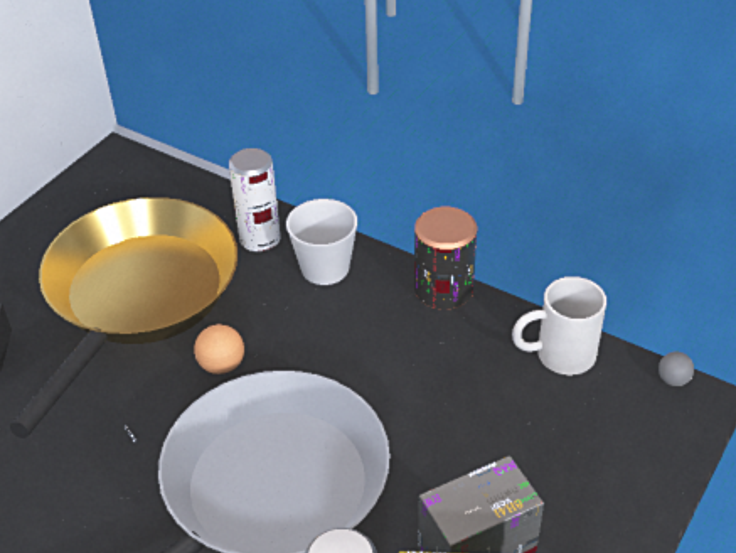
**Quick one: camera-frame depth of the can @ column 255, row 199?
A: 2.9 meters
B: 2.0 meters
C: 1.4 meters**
C: 1.4 meters

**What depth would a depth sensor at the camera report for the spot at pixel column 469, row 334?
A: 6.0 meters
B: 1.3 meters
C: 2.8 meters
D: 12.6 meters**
B: 1.3 meters

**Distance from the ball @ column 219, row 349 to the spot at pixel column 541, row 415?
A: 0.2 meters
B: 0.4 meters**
B: 0.4 meters

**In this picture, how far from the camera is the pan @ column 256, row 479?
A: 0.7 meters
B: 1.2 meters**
B: 1.2 meters

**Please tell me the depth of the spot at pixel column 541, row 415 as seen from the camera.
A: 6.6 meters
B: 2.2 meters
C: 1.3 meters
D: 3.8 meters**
C: 1.3 meters

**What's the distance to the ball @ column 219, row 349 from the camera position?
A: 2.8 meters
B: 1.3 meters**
B: 1.3 meters

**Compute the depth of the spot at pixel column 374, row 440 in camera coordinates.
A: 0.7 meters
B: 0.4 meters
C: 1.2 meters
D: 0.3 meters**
C: 1.2 meters

